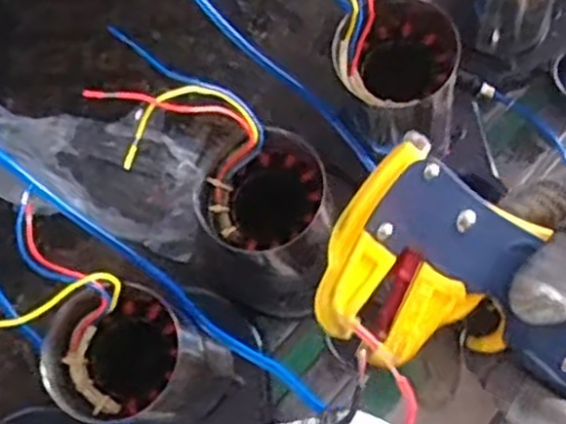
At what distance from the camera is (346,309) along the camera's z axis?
0.240 m

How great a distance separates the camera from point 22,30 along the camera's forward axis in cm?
82.6

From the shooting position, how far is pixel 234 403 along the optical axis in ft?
2.037

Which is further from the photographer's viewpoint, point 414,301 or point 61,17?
point 61,17

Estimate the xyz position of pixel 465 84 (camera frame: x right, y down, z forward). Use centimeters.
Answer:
(17.1, -11.7, 68.4)

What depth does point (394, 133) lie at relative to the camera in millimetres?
641

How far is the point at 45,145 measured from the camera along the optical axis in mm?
731

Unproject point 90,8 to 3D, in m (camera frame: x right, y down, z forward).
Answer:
(-0.188, -0.206, 0.802)

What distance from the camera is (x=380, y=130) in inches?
25.48

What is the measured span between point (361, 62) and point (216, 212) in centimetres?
16.3

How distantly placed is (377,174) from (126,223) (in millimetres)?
481

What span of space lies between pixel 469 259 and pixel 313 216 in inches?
12.80

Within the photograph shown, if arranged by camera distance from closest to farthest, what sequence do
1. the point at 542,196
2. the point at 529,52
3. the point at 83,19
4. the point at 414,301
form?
the point at 414,301, the point at 542,196, the point at 529,52, the point at 83,19

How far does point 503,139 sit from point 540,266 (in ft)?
1.582

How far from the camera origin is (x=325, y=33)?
2.533 ft

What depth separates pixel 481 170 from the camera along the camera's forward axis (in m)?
0.651

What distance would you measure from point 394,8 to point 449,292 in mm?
393

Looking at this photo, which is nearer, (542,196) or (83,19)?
(542,196)

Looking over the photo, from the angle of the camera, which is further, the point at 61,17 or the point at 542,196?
the point at 61,17

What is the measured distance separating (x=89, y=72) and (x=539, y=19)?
0.434 meters

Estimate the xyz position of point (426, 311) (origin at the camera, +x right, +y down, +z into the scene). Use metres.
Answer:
(0.048, 0.033, 0.245)

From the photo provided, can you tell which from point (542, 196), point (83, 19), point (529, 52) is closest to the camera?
point (542, 196)

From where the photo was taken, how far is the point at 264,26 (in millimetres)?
779
